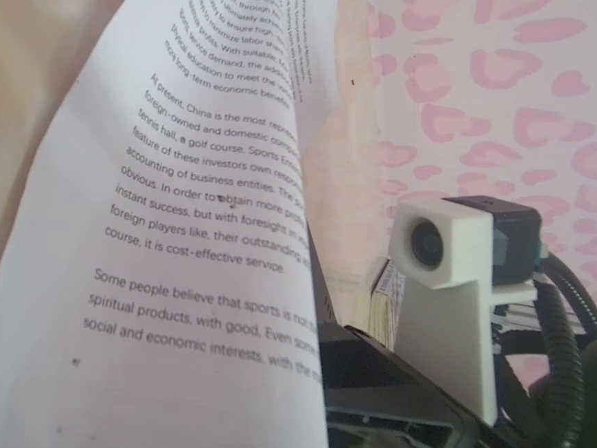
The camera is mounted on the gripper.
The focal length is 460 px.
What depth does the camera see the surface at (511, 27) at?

Around 22.1 inches.

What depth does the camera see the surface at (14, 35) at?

Around 3.5 inches.

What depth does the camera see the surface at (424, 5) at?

Around 21.5 inches.

